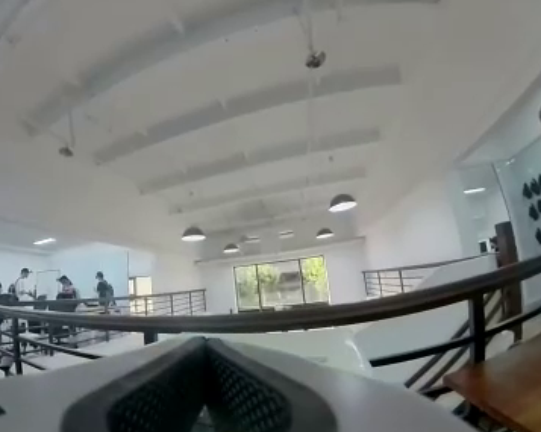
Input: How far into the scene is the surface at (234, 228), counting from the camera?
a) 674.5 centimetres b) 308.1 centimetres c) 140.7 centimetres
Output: a
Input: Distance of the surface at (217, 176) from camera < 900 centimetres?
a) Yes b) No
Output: a
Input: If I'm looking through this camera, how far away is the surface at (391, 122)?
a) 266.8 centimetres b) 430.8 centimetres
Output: b
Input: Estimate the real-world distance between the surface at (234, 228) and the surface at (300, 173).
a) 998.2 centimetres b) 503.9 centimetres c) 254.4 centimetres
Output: c
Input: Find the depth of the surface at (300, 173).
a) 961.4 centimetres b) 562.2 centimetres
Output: b
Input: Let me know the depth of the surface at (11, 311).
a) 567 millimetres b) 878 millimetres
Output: b
